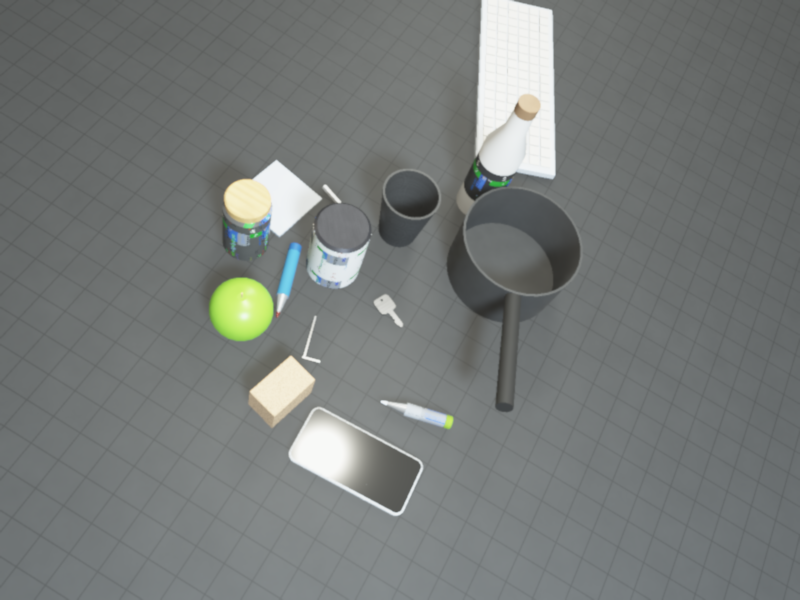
<question>what is distance between the cup seen at (409, 202) and the phone seen at (356, 461)</question>
<answer>Going straight from the cup seen at (409, 202) to the phone seen at (356, 461) covers 376 millimetres.</answer>
<question>Identify whichever of the cup seen at (409, 202) and the phone seen at (356, 461) lies farther from the camera.</question>
<answer>Between the cup seen at (409, 202) and the phone seen at (356, 461), the one lying at greater depth is the cup.</answer>
<question>What distance separates the can seen at (337, 245) from the camera?</question>
<answer>The camera is separated from the can seen at (337, 245) by 941 millimetres.</answer>
<question>Estimate depth: the pot seen at (515, 258).</question>
<answer>In camera coordinates, the pot seen at (515, 258) has a depth of 1116 millimetres.</answer>
<question>please estimate depth for pixel (484, 189)</question>
<answer>The z-distance from the camera to pixel (484, 189) is 1069 millimetres.</answer>
<question>What distance is pixel (772, 35) from the camera at?</question>
<answer>The estimated depth of pixel (772, 35) from the camera is 1465 millimetres.</answer>
<question>I need to know which is nearer the camera, pixel (396, 515) or pixel (506, 253).</question>
<answer>In the comparison between pixel (396, 515) and pixel (506, 253), the closer to the camera is pixel (396, 515).</answer>
<question>Depth to pixel (599, 215), please.</question>
<answer>In this image, the depth of pixel (599, 215) is roughly 1188 millimetres.</answer>
